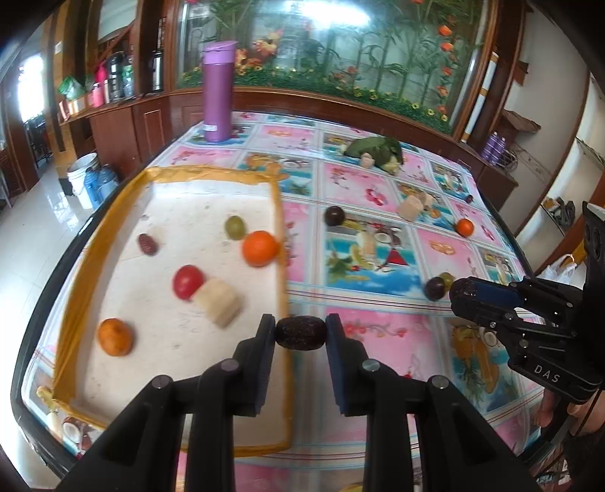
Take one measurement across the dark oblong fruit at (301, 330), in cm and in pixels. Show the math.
True span ≈ 1.9 cm
Opposite edges: (301, 315), (301, 351)
Span in pixels = 351 − 315 = 36 px
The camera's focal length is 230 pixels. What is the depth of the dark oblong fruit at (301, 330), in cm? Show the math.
Distance from the camera = focal length × true span ÷ span in pixels = 230 × 1.9 ÷ 36 = 12.1 cm
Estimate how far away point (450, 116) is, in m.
1.005
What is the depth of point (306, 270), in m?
0.240
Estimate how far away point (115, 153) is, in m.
1.041
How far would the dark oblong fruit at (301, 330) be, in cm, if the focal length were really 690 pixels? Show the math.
Distance from the camera = focal length × true span ÷ span in pixels = 690 × 1.9 ÷ 36 = 36.4 cm
